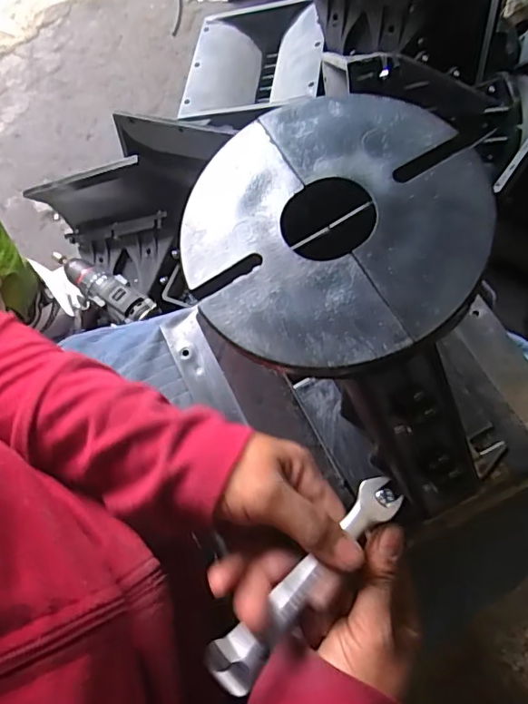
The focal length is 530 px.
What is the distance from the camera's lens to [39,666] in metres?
0.189

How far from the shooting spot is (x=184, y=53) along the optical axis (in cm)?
120.4

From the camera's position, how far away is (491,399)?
0.369 metres

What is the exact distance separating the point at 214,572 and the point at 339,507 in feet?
0.256

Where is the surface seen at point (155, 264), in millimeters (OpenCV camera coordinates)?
(-173, -139, 837)

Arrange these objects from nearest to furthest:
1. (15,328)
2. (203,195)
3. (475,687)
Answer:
(203,195) → (15,328) → (475,687)

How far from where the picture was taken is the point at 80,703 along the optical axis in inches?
7.53

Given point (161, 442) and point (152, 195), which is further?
point (152, 195)

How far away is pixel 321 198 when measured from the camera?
208 mm

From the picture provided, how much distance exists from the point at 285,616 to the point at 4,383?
0.205 m

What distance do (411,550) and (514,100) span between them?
0.627 metres

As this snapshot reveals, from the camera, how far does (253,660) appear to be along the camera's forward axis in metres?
0.270

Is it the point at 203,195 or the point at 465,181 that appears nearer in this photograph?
the point at 465,181

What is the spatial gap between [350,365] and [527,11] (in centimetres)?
115.2

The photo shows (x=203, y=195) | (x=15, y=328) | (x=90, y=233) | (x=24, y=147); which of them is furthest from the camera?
(x=24, y=147)

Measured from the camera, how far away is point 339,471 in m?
0.311

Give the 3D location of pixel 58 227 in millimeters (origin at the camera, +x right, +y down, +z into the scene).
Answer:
(-417, -253, 1066)

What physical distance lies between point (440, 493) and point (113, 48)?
1.312m

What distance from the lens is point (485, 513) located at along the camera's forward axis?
35.4cm

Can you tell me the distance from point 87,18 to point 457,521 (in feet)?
4.604

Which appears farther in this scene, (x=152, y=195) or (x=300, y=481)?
(x=152, y=195)

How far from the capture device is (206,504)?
27.2 centimetres

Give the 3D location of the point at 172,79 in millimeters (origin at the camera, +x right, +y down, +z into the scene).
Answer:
(-203, -608, 1171)
